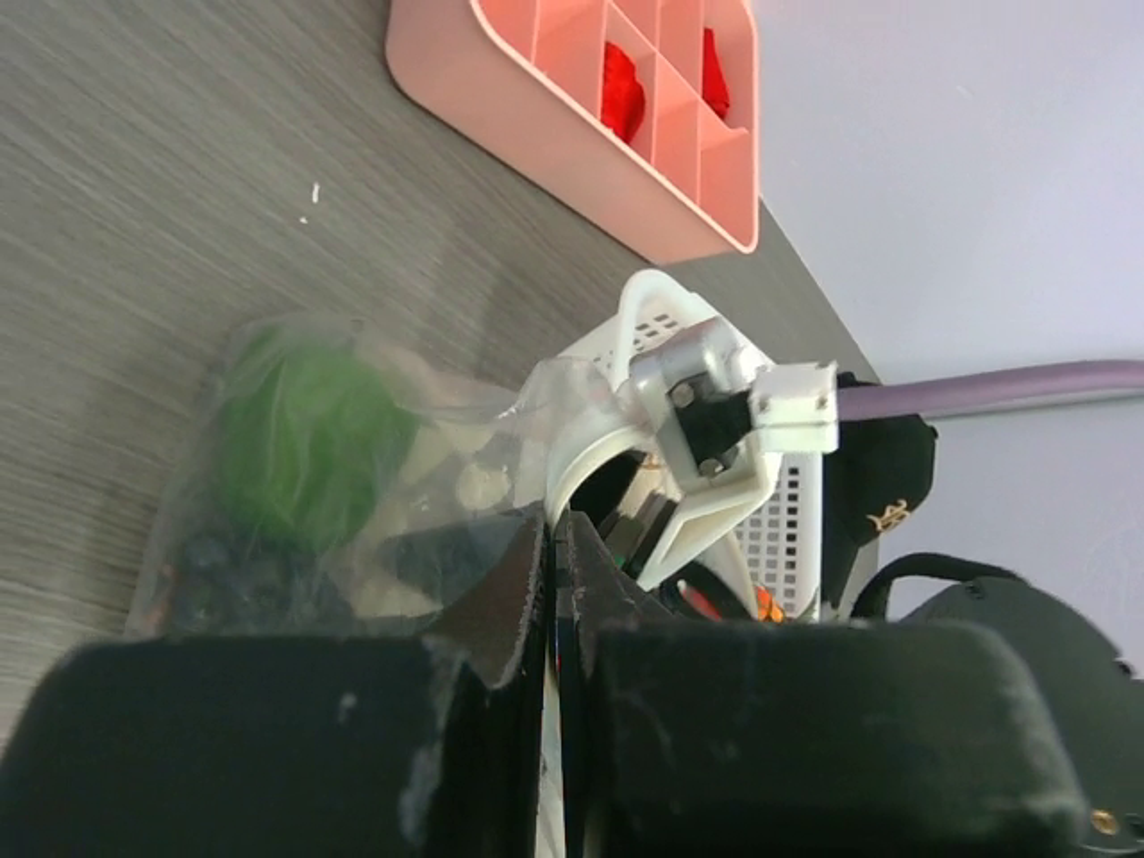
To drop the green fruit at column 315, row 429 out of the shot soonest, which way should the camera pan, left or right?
right
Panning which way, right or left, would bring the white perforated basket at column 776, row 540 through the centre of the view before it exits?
right
